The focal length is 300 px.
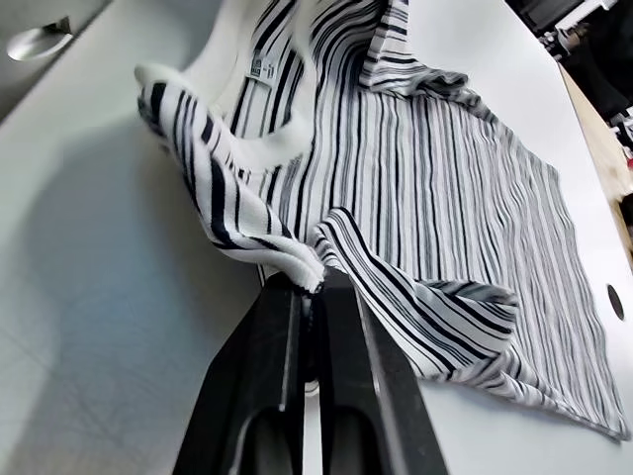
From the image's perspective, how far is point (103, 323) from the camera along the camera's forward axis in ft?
0.335

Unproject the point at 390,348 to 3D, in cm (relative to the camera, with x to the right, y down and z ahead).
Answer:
(1.6, 2.0, 6.5)

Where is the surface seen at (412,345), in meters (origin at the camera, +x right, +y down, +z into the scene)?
(0.050, 0.046, 0.154)

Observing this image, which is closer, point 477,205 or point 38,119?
point 38,119

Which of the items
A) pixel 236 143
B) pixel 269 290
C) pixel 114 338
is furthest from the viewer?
pixel 236 143

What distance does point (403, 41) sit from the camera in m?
0.239

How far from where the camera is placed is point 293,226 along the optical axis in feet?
0.484

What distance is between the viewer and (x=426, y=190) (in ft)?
0.743

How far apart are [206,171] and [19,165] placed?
76 mm

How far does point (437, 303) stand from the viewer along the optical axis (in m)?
0.163

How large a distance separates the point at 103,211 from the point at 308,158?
0.334 ft

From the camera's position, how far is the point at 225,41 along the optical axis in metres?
0.155

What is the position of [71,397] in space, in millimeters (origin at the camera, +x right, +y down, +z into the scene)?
(-75, 43, 92)

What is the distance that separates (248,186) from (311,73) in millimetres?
99

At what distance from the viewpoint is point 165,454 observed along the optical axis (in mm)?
99

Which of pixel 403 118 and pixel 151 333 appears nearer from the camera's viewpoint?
pixel 151 333

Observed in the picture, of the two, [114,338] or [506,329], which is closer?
[114,338]

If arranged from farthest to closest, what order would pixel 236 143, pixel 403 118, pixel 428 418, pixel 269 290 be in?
pixel 403 118
pixel 236 143
pixel 269 290
pixel 428 418

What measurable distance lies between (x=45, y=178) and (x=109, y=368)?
72mm

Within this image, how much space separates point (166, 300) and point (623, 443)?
406 millimetres

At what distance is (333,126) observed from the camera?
0.191 metres

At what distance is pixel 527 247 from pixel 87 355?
1.095 ft

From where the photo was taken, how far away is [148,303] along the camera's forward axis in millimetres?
110
